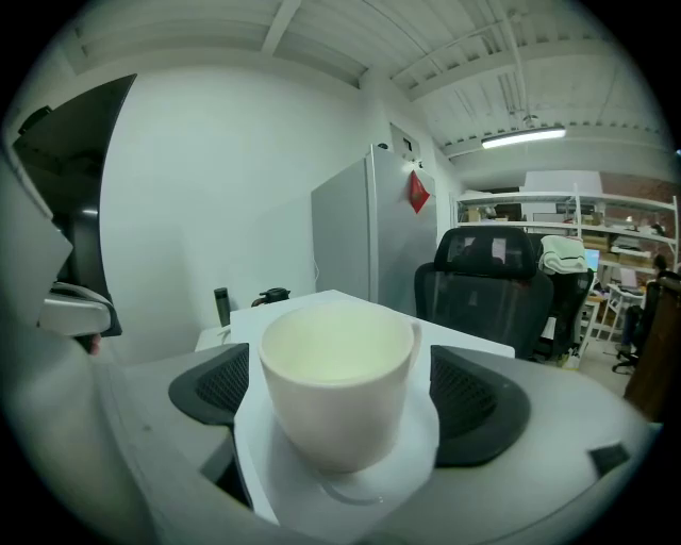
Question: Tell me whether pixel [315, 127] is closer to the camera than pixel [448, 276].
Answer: no

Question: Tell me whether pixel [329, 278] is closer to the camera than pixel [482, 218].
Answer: yes

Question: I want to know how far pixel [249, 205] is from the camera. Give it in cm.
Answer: 80.1

